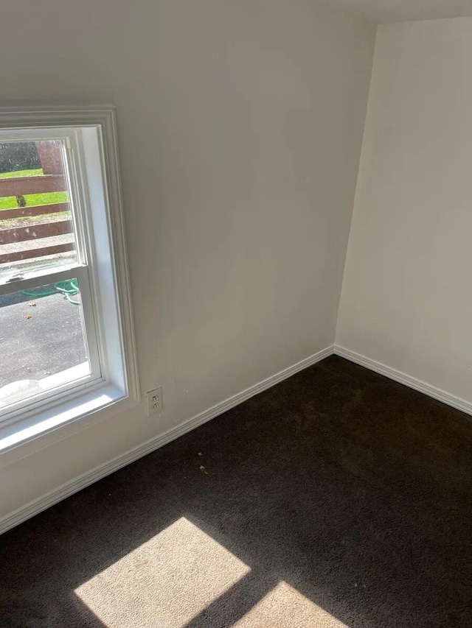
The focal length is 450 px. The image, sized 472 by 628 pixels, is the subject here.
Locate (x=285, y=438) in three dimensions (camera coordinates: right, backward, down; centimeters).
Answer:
(26, -232, 64)

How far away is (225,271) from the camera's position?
2182mm

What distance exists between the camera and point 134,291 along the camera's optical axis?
1869mm

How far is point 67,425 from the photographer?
5.99ft

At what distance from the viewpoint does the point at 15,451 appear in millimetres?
1695

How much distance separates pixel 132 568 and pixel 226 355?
108cm

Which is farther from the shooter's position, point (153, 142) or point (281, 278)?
point (281, 278)

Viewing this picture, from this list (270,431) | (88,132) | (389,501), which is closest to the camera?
(88,132)

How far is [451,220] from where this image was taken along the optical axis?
2365 millimetres

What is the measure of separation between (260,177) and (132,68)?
774 millimetres

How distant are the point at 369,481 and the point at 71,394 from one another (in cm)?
140

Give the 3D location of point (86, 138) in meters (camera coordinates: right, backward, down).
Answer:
(-0.54, -1.62, -0.63)

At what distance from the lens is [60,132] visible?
158 cm

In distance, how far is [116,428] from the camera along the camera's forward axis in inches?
80.5

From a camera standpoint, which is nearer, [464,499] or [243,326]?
[464,499]

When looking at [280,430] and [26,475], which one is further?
[280,430]

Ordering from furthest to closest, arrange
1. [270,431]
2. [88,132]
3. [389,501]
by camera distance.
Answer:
1. [270,431]
2. [389,501]
3. [88,132]

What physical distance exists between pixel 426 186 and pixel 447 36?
69cm

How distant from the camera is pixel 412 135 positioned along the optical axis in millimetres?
2398

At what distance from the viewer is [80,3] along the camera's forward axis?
1382 millimetres

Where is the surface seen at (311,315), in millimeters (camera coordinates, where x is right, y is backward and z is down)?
(479, -2846, 9)

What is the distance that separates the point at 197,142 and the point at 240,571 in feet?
5.50

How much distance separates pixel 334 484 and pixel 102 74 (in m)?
1.90
